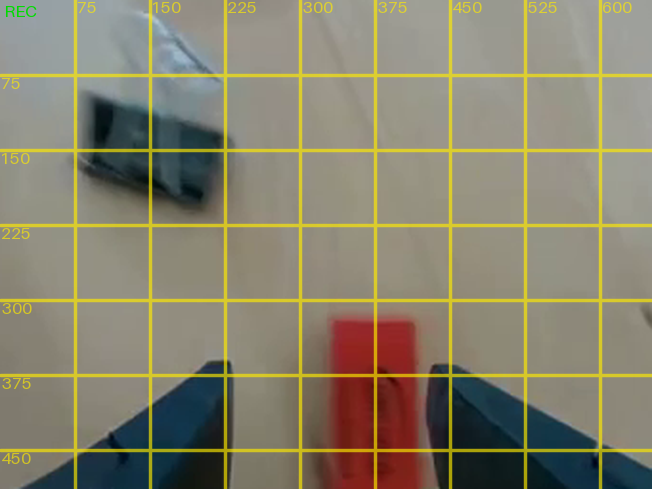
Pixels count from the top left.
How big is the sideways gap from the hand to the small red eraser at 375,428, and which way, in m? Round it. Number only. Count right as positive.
0.01

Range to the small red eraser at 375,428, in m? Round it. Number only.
0.13

